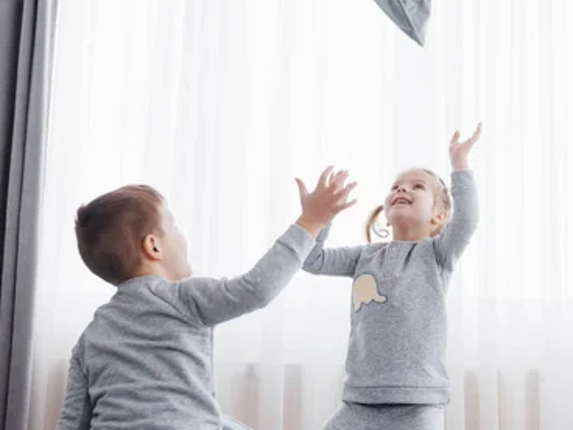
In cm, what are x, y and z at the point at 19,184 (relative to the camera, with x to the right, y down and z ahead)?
(-84, -10, 268)

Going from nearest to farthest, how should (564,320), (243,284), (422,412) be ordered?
(243,284), (422,412), (564,320)

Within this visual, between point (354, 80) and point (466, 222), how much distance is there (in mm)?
1005

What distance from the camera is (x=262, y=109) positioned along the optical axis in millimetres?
2655

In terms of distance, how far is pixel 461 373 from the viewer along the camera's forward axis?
241cm

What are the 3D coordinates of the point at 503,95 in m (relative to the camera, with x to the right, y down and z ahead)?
(0.67, -0.37, 2.51)

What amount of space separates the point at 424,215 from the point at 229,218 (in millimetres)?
834

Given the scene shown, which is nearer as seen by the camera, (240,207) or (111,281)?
(111,281)

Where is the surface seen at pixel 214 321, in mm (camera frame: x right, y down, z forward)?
(-118, 174, 1372)

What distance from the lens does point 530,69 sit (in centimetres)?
250

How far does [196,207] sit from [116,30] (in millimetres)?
689

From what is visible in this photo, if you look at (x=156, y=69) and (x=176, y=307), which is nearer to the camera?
(x=176, y=307)

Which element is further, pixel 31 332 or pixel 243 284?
pixel 31 332

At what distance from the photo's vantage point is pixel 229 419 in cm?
183

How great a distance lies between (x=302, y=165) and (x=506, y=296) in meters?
0.74

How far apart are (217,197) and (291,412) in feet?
2.29

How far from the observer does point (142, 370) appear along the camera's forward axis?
4.39ft

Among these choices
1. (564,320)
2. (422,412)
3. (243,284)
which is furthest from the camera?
(564,320)

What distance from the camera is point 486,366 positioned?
2396 millimetres

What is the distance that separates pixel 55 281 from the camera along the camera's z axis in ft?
8.77

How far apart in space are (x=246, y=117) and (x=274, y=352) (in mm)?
739

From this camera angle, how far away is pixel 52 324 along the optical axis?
2683 millimetres

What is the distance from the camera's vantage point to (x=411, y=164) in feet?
8.25
